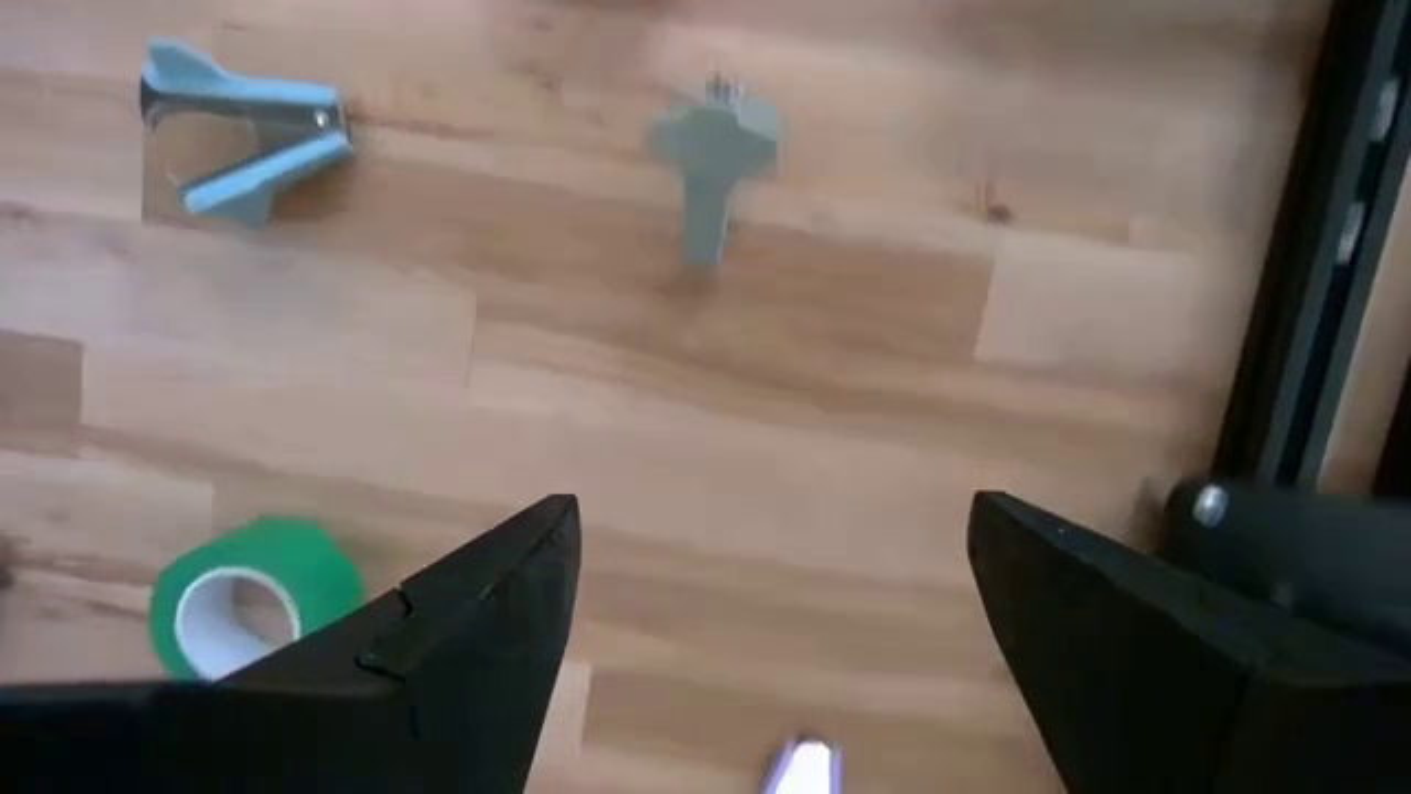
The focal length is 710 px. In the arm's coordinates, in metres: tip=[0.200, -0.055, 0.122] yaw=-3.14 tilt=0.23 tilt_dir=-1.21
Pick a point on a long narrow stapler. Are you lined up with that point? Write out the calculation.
Long narrow stapler: at (188, 84)
Where the gripper would land: (784, 396)
Gap right in the picture ≈ -0.181 m
Gap up in the picture ≈ 0.096 m
Picture right, in the arm's axes = (cos(yaw), sin(yaw)) = (cos(-3.14), sin(-3.14)) = (-1.000, -0.002)
Picture up, in the arm's axes = (-sin(yaw), cos(yaw)) = (0.002, -1.000)
Move = gap right × picture right + gap up × picture up = -0.181 × (-1.000, -0.002) + 0.096 × (0.002, -1.000) = (0.181, -0.096) m
New position = tip + move = (0.200, -0.055) + (0.181, -0.096) = (0.381, -0.151) m
Length of the move = √(0.181² + (-0.096)²) = 0.205 m
Lined up (within 0.02 m)? 0.205 ≥ 0.02, so no
